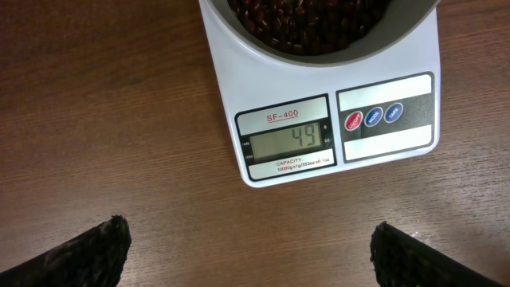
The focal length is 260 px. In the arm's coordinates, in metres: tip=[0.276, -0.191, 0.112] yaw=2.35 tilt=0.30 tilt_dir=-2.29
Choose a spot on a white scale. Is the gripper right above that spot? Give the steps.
White scale: pixel (323, 120)
Where the gripper would land: (257, 167)
Gap right in the picture ≈ 0.048 m
Gap up in the picture ≈ 0.037 m
Picture right, in the arm's axes = (cos(yaw), sin(yaw)) = (cos(2.35), sin(2.35)) = (-0.703, 0.711)
Picture up, in the arm's axes = (-sin(yaw), cos(yaw)) = (-0.711, -0.703)
Move = gap right · picture right + gap up · picture up = 0.048 · (-0.703, 0.711) + 0.037 · (-0.711, -0.703) = (-0.060, 0.008) m
Goal = tip + move = (0.276, -0.191) + (-0.060, 0.008) = (0.216, -0.183) m
Length of the move = √((-0.060)² + 0.008²) = 0.061 m
Lined up (within 0.02 m)? 0.061 ≥ 0.02, so no
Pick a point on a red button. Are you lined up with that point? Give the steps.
Red button: pixel (355, 119)
Where the gripper would land: (257, 167)
Gap right in the picture ≈ 0.070 m
Gap up in the picture ≈ 0.039 m
Picture right, in the arm's axes = (cos(yaw), sin(yaw)) = (cos(2.35), sin(2.35)) = (-0.703, 0.711)
Picture up, in the arm's axes = (-sin(yaw), cos(yaw)) = (-0.711, -0.703)
Move = gap right · picture right + gap up · picture up = 0.070 · (-0.703, 0.711) + 0.039 · (-0.711, -0.703) = (-0.077, 0.022) m
Goal = tip + move = (0.276, -0.191) + (-0.077, 0.022) = (0.199, -0.169) m
Length of the move = √((-0.077)² + 0.022²) = 0.080 m
Lined up (within 0.02 m)? 0.080 ≥ 0.02, so no
